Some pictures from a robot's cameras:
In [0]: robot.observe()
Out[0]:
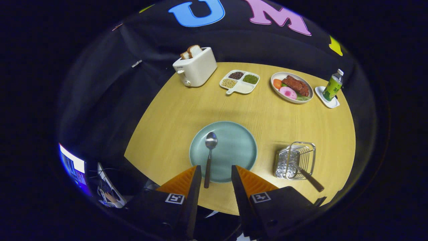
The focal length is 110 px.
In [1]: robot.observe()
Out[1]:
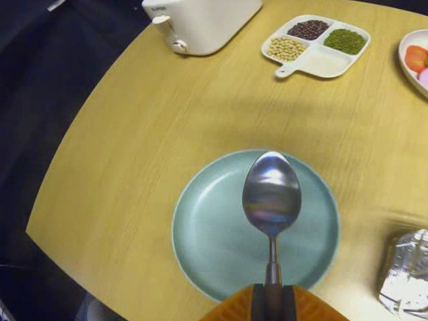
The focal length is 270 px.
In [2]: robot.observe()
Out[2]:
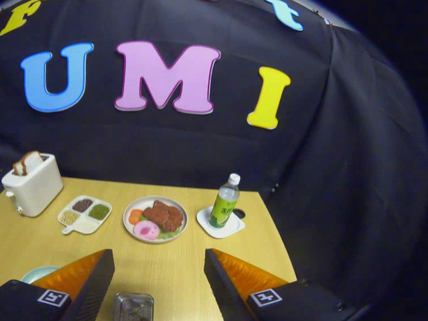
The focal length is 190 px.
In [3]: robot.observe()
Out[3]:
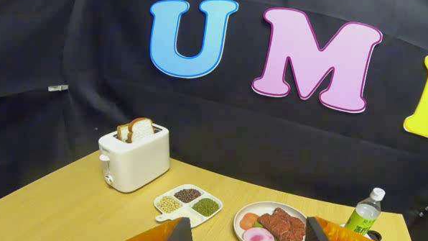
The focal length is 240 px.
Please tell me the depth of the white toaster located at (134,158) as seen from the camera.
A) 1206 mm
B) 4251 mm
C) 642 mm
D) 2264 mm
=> C
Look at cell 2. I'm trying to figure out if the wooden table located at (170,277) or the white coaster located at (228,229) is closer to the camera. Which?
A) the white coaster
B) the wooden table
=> B
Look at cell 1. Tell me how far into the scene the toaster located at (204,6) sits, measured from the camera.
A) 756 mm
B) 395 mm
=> B
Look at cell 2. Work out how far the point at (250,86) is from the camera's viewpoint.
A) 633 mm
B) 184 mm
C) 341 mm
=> A
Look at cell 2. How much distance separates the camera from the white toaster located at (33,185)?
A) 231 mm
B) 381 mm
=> B
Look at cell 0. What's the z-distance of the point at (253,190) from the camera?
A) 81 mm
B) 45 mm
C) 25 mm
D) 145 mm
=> A
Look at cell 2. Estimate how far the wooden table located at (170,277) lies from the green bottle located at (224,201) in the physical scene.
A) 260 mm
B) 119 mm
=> A
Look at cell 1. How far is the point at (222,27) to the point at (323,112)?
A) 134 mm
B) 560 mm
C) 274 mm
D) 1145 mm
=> C
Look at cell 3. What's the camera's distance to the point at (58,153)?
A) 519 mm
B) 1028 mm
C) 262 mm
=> B
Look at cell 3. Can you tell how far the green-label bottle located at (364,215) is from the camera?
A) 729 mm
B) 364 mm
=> B
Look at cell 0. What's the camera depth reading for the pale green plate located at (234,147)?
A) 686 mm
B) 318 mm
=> B
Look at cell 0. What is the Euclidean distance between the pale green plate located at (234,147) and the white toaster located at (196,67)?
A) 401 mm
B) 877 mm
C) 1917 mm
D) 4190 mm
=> A
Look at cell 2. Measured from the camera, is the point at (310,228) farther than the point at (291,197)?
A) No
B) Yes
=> A
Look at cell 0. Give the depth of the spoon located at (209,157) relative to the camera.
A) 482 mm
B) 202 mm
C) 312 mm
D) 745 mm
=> C
